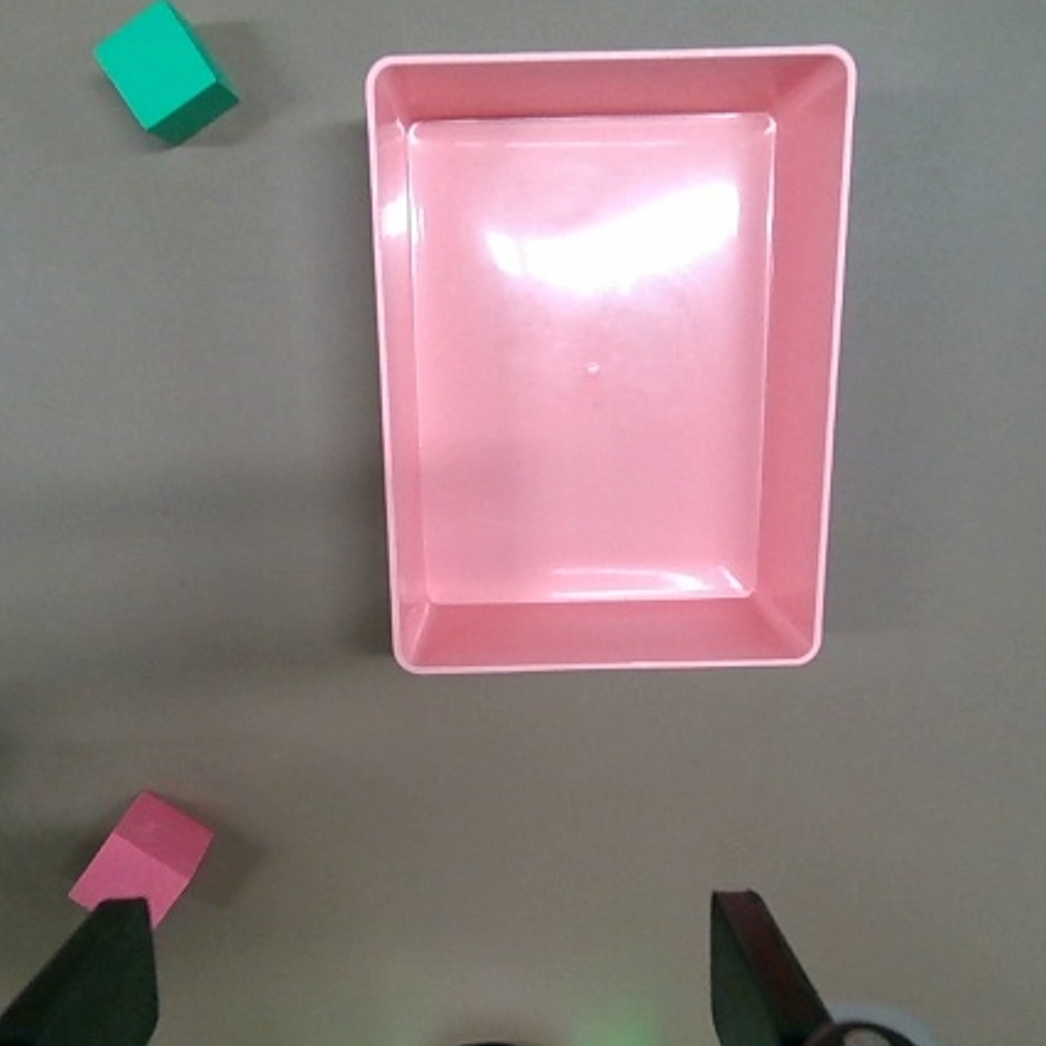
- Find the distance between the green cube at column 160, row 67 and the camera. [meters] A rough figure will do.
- 0.51 meters
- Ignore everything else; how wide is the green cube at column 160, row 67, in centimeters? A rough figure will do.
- 5 centimeters
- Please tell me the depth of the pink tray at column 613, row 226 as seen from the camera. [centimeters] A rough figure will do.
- 57 centimeters
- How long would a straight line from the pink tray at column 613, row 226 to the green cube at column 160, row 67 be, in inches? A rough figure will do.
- 11 inches
